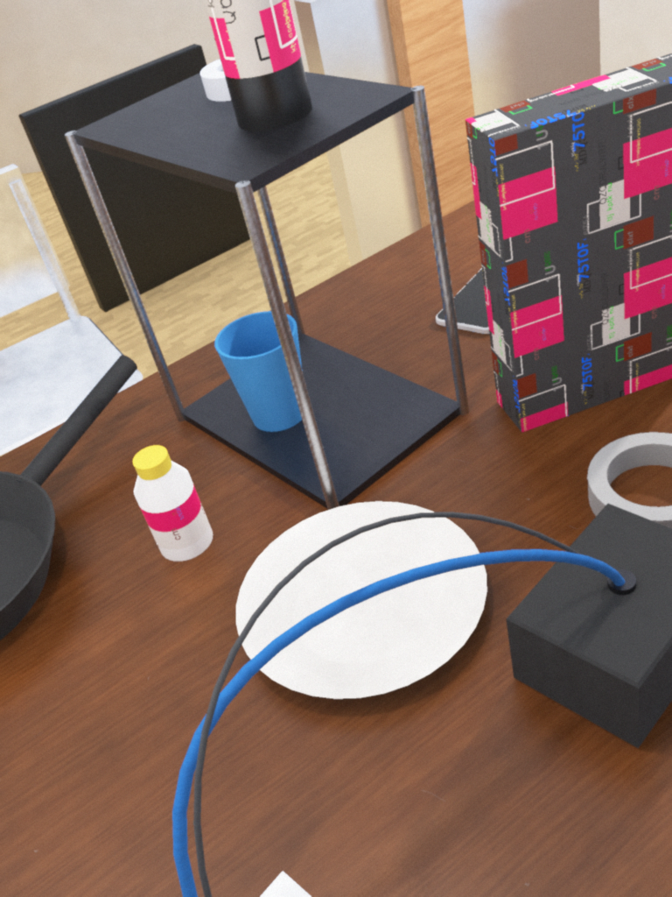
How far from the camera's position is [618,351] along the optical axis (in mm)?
827

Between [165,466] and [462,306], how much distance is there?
0.423 m

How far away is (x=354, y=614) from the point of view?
71.8 cm

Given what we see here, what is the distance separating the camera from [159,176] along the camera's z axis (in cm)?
313.0

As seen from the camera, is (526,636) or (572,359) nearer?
(526,636)

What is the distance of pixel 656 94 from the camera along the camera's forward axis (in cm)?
69.1

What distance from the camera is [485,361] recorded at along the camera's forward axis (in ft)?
3.112

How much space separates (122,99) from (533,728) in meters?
2.796

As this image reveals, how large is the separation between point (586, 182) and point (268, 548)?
15.41 inches

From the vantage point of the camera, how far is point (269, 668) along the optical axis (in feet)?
2.210

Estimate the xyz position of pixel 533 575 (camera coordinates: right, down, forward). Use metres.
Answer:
(0.155, 0.099, 0.718)

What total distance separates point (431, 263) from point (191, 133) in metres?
0.469

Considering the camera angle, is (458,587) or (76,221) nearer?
(458,587)

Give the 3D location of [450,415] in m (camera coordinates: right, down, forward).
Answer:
(0.110, -0.032, 0.879)

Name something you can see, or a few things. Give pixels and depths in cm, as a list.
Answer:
- plate [375, 627]: 70.4 cm

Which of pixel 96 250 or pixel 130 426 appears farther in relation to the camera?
pixel 96 250

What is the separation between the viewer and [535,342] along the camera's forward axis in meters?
0.794

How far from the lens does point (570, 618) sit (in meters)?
0.594
